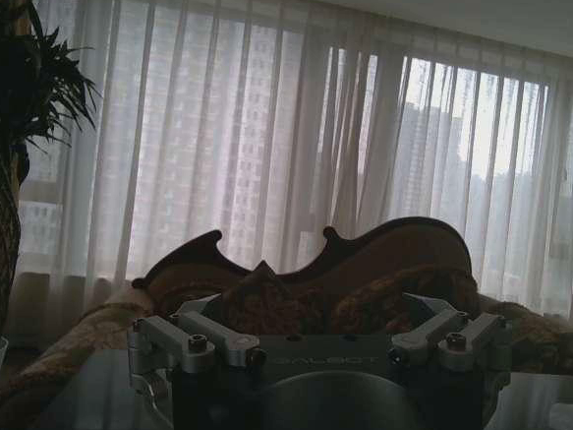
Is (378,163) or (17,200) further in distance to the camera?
(378,163)

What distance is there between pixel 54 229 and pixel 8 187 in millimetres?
779

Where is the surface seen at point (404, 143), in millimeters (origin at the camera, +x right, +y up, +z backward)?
(797, 488, -2589)

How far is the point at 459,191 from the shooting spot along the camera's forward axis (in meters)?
2.664

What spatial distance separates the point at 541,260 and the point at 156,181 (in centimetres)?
275.0

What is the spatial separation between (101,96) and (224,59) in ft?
2.460

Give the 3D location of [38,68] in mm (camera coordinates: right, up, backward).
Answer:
(-859, 508, -1335)

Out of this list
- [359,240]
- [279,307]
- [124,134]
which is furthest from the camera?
[124,134]

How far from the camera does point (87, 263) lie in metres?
2.256

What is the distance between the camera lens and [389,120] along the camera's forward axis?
2.563 meters

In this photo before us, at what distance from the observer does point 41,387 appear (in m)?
0.846

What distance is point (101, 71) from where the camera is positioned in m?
2.245

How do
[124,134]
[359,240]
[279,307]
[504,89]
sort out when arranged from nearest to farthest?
1. [279,307]
2. [359,240]
3. [124,134]
4. [504,89]

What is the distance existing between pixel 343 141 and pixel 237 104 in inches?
27.95

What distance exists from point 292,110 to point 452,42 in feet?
4.056

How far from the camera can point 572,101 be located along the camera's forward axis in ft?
9.083

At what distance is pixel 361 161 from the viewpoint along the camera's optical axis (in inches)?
100.05

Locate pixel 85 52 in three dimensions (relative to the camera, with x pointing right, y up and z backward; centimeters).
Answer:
(-115.7, 93.7, -221.8)

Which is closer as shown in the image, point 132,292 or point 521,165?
point 132,292

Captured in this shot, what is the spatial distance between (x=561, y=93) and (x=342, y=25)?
1.711m

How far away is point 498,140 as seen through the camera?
2.685m

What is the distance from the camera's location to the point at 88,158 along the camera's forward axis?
2.254 m

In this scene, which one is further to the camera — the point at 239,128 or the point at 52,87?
the point at 239,128
